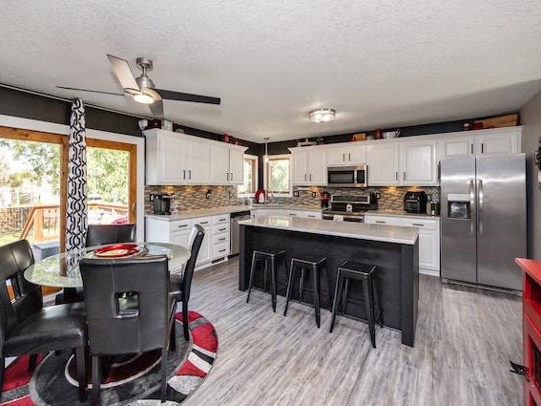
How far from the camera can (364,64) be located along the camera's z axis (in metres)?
2.53

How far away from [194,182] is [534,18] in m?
4.39

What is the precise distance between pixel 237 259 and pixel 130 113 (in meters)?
3.11

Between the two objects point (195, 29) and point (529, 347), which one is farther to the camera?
point (195, 29)

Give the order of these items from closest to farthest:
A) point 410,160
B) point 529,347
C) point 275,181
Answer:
point 529,347
point 410,160
point 275,181

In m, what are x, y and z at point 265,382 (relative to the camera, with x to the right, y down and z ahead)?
(-0.04, 1.30, 1.95)

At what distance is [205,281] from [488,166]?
4256mm

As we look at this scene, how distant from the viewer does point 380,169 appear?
505 cm

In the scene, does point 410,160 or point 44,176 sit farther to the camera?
point 410,160

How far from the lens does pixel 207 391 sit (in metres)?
1.85

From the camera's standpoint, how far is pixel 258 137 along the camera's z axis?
6057 mm

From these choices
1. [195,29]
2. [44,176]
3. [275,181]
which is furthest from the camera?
[275,181]

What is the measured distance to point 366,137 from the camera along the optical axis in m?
5.30

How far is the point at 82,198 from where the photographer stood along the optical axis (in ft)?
11.4

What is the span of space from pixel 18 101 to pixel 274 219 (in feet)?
10.9

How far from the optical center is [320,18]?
6.03 ft

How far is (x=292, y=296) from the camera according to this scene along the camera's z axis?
3.35m

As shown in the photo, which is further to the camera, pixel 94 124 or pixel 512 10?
pixel 94 124

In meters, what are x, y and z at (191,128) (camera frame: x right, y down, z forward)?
(-1.53, -1.43, 5.14)

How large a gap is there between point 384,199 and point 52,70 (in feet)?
17.3

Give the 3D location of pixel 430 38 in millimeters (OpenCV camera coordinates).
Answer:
(1222, -1255, 2104)

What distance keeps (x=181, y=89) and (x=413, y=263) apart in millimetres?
2998

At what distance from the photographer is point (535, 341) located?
1420 mm
